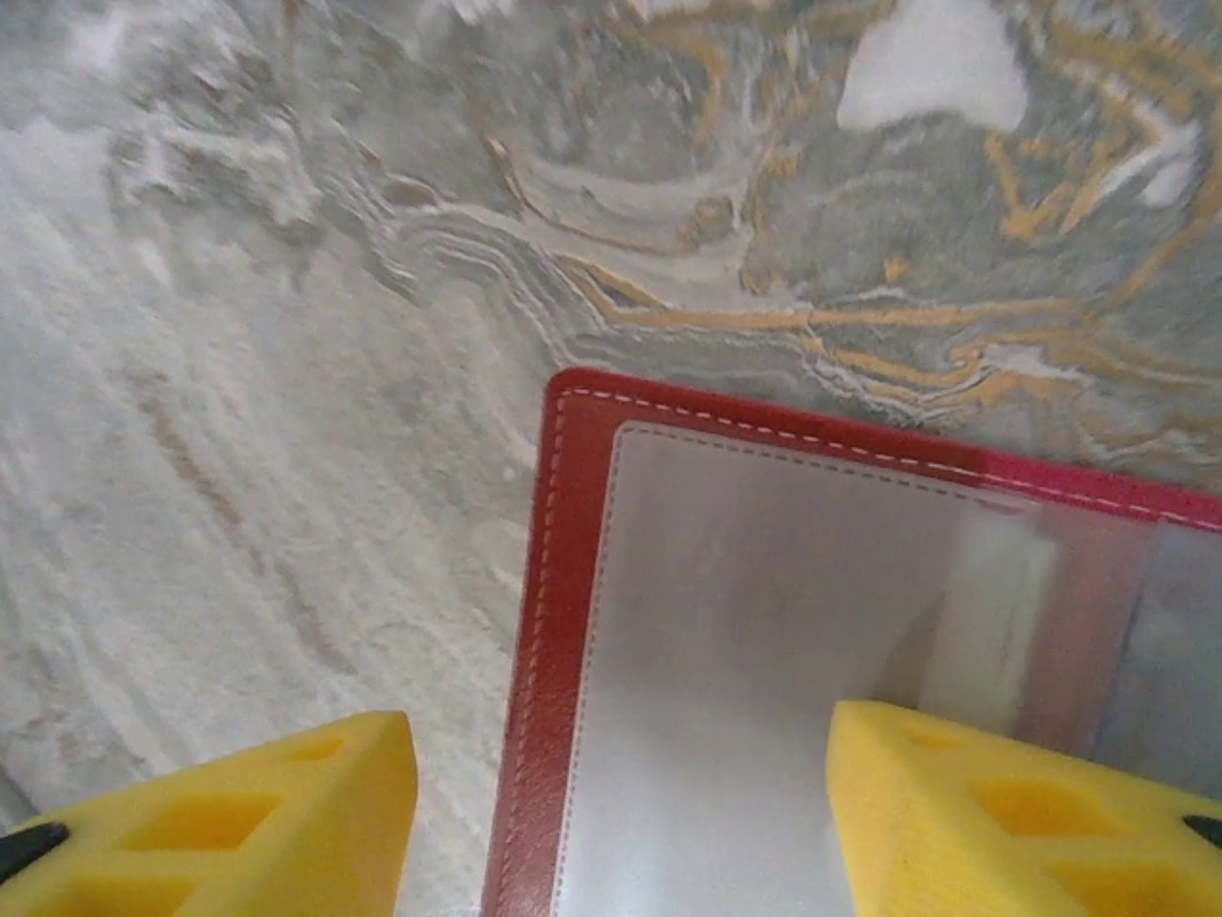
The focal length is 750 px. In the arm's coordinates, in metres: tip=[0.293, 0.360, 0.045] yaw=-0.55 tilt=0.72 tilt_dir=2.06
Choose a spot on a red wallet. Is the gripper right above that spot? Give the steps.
Red wallet: pixel (749, 564)
Where the gripper would land: (697, 692)
Gap right in the picture: about 0.008 m
Gap up in the picture: about 0.019 m
Picture right, in the arm's axes = (cos(yaw), sin(yaw)) = (cos(-0.55), sin(-0.55)) = (0.853, -0.523)
Picture up, in the arm's axes = (-sin(yaw), cos(yaw)) = (0.523, 0.853)
Move = gap right * picture right + gap up * picture up = 0.008 * (0.853, -0.523) + 0.019 * (0.523, 0.853) = (0.017, 0.012) m
New position = tip + move = (0.293, 0.360) + (0.017, 0.012) = (0.310, 0.372) m
Distance to move = sqrt(0.017^2 + 0.012^2) = 0.021 m
Lined up (within 0.02 m)? 0.021 >= 0.02, so no
